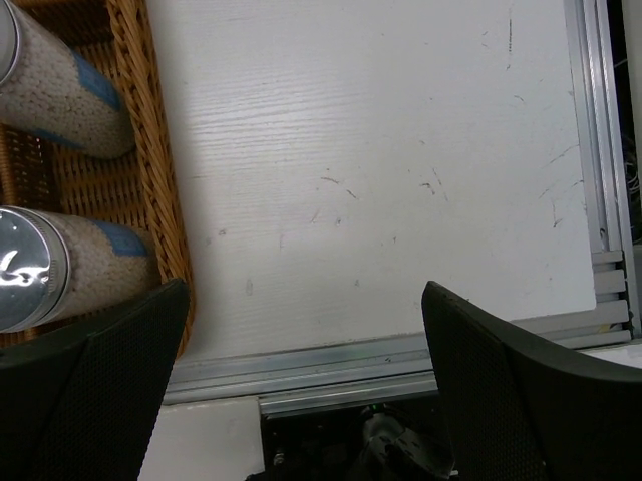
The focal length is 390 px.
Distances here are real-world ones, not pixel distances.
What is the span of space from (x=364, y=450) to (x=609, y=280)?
0.974ft

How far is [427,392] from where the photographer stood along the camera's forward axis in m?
0.346

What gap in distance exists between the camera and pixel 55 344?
0.280 ft

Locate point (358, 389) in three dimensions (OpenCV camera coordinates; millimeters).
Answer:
(33, 126, 346)

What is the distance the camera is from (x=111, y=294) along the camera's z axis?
9.30 inches

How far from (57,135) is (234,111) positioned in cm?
13.5

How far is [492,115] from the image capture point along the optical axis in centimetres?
34.8

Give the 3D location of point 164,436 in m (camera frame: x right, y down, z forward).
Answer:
(-0.131, 0.159, 0.325)

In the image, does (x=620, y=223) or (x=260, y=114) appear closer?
(x=260, y=114)

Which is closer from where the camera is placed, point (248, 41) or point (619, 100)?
point (248, 41)

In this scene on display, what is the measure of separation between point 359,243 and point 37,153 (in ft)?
0.877

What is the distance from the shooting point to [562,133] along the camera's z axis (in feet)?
1.154

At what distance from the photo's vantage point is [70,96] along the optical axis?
0.225 m

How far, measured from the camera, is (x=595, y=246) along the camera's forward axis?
14.46 inches

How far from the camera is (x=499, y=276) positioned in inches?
13.75

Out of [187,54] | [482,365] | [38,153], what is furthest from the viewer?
[187,54]

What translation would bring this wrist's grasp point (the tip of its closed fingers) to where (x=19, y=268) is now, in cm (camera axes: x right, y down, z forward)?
(-12.6, -0.7, 2.0)

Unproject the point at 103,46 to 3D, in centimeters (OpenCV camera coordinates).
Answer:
(-18.1, -16.6, 32.2)

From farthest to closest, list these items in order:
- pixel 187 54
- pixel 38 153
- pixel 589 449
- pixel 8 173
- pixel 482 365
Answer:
pixel 187 54 > pixel 38 153 > pixel 8 173 > pixel 482 365 > pixel 589 449

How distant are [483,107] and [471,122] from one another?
0.017 meters

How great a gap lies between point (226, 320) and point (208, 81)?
0.667 ft

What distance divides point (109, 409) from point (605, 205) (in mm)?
429

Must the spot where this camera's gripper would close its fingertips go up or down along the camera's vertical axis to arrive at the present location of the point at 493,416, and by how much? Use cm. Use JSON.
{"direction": "down", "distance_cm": 2.2}

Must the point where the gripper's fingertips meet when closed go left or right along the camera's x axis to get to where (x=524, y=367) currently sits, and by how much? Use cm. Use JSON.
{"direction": "right", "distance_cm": 4.6}

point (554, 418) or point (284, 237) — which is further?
point (284, 237)

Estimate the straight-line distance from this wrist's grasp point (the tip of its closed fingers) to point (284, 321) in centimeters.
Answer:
19.6

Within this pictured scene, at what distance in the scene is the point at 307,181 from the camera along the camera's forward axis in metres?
0.338
